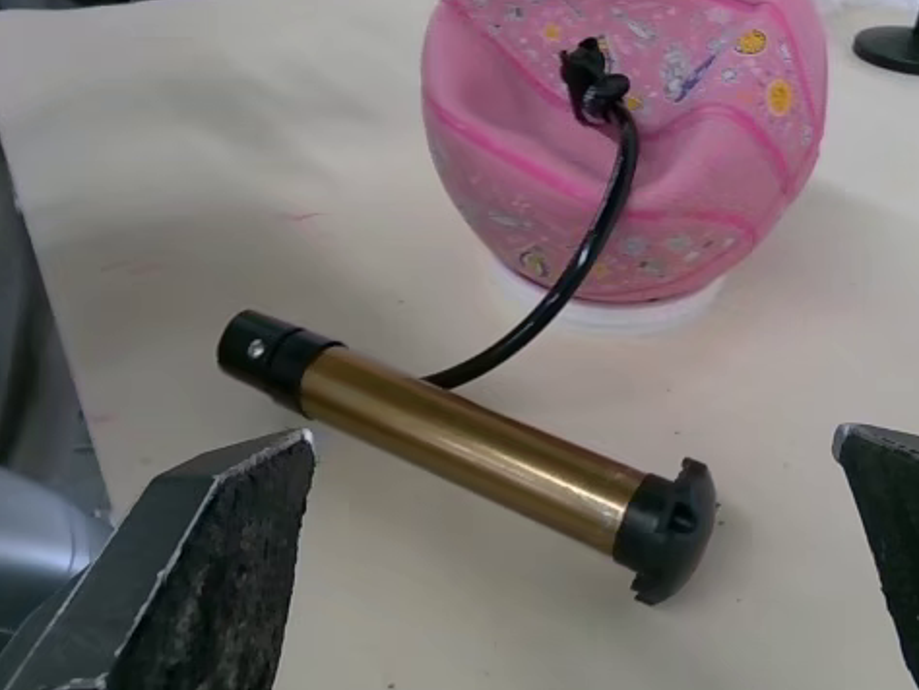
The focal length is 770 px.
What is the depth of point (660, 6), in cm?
29.9
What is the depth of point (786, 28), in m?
0.267
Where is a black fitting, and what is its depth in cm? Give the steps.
Pixel: (669, 516)
Edges: (636, 597), (694, 462)
Size in the image = sqrt((694 - 636)^2 + (597 - 462)^2) = 147 px
True size ≈ 4.5 cm
Distance = focal length * true size / size in the image = 770 * 4.5 / 147 = 23.6 cm
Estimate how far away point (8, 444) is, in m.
0.806
